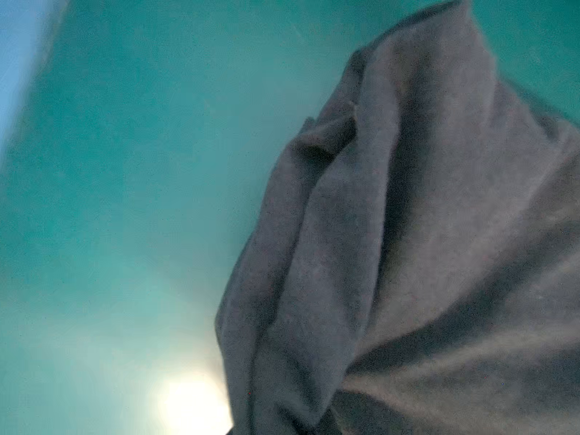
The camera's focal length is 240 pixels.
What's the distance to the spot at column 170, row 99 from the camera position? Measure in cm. It's 12cm away.
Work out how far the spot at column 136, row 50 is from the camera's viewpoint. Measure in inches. That's 5in.
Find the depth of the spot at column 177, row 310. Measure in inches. The spot at column 177, row 310 sits about 5in away.
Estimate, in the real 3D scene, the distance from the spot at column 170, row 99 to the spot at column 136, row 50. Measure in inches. About 1in, straight-line.
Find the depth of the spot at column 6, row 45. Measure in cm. I'd say 12cm.
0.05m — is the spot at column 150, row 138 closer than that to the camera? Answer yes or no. No.
